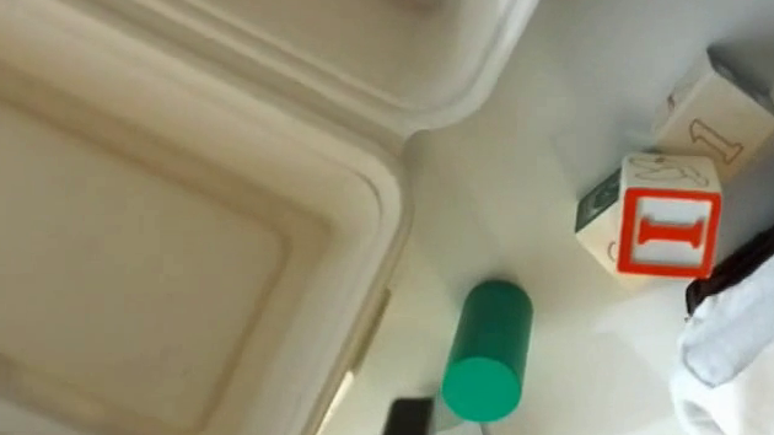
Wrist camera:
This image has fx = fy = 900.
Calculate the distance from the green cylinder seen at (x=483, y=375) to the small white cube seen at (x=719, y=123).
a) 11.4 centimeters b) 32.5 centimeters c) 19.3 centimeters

a

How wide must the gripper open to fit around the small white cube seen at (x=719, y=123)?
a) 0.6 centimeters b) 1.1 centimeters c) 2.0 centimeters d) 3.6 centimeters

d

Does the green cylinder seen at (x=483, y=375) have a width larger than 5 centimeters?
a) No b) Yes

a

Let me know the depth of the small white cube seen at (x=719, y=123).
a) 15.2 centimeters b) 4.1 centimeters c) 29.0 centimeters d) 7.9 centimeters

c

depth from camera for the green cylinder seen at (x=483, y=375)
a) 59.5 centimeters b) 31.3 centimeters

b

